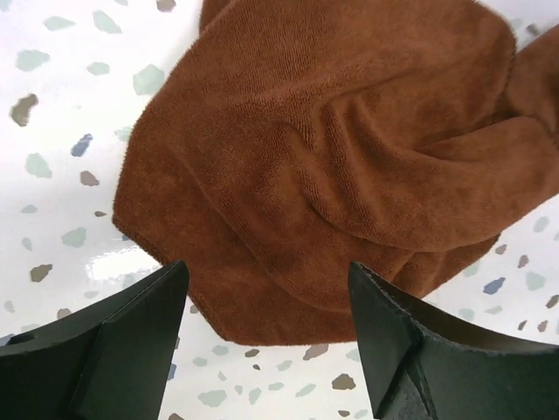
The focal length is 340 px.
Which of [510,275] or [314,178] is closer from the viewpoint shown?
[314,178]

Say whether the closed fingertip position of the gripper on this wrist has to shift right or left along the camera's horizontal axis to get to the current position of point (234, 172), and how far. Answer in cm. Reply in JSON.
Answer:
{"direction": "left", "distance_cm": 2.0}

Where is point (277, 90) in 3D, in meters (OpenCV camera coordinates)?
(-0.004, -0.064, 0.179)

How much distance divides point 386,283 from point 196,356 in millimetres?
174

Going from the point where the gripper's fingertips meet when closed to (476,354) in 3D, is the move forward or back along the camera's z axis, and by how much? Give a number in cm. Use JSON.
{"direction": "back", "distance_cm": 9.5}

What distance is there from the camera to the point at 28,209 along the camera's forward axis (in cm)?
20.0

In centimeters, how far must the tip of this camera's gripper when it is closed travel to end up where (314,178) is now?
7.1

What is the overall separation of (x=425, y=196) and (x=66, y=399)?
7.74 inches

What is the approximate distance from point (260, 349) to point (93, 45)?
21.9cm

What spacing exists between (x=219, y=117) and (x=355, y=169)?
0.081 meters

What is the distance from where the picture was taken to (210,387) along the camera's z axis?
24.5cm

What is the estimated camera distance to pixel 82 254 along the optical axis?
0.691 feet

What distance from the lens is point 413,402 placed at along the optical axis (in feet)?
0.252

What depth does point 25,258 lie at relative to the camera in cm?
20.6

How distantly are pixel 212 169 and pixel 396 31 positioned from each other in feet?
0.413

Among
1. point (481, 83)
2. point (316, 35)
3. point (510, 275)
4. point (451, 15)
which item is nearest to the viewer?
point (316, 35)

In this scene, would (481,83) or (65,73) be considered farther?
(481,83)

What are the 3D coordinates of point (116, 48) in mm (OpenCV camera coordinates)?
(-95, -92, 189)

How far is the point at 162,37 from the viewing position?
0.630ft

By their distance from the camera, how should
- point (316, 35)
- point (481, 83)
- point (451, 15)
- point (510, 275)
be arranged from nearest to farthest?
point (316, 35), point (451, 15), point (481, 83), point (510, 275)

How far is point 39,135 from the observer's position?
0.192 metres

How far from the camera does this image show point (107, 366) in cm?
8.0

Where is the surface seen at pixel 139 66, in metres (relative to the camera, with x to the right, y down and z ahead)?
(-0.084, -0.083, 0.193)

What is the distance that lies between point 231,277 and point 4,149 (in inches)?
5.89

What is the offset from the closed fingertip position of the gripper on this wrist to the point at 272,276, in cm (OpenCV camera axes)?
(0.0, 1.6, 6.9)

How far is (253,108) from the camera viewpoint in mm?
181

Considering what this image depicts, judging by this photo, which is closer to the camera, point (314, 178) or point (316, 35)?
point (316, 35)
